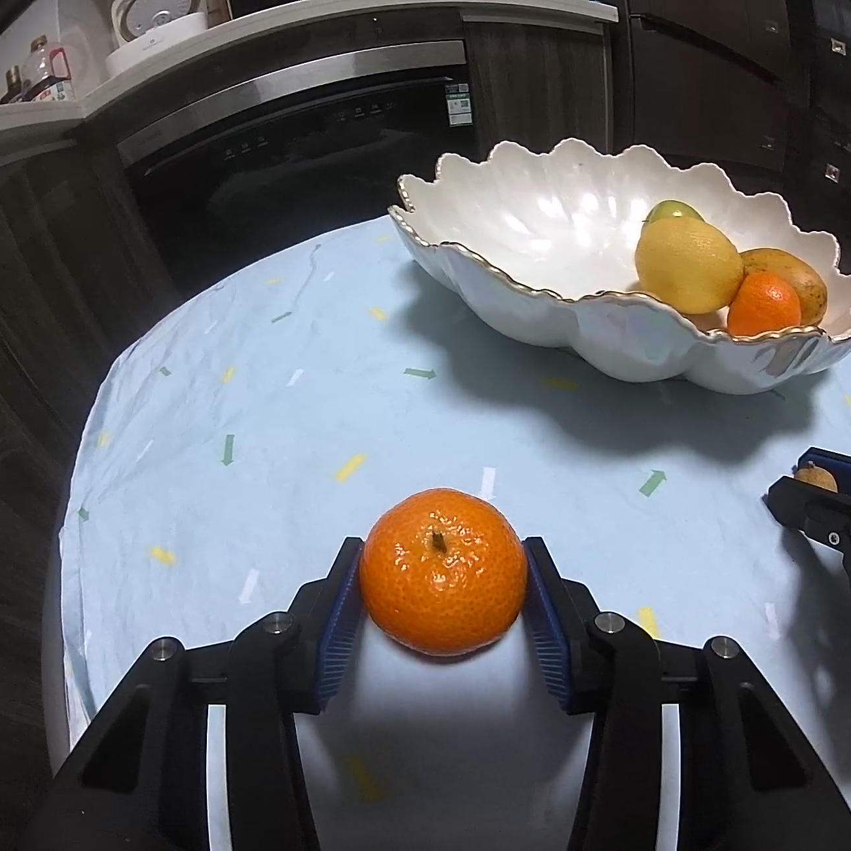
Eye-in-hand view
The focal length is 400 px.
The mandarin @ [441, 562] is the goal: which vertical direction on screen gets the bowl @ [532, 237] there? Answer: Down.
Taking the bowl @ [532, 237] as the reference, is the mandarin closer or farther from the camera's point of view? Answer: Closer.
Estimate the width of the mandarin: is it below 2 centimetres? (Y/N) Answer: N.
